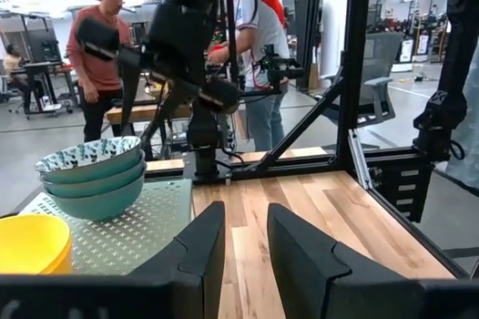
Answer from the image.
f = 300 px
Horizontal position check: is the patterned bowl at <97, 208> right or left of the yellow bowl at <18, 244> in the image?

Right

Is it true that advancing the gripper 250 millimetres would make its fingertips overshoot the yellow bowl at <18, 244>?

Yes

